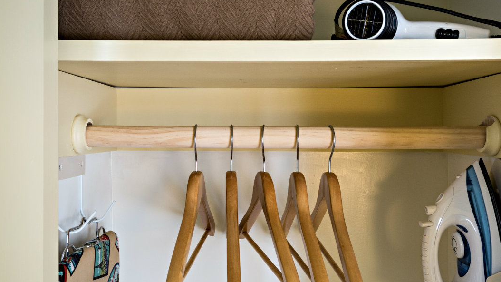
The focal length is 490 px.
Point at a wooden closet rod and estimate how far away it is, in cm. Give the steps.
Pixel: (287, 137)
Endpoints: (73, 137), (497, 137)
Apparent size = 497 − 73 = 424 px
True size ≈ 70.5 cm
Depth = focal length × true size / apparent size = 490 × 70.5 / 424 = 81.5 cm
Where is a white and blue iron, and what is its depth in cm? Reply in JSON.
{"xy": [467, 247], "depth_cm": 86.2}
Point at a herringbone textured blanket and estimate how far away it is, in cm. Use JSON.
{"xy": [186, 0], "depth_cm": 67.9}
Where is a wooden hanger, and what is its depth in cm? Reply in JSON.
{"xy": [342, 239], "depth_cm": 72.8}
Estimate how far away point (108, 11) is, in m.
0.680
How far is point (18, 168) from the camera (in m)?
0.559
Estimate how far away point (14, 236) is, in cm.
55.6
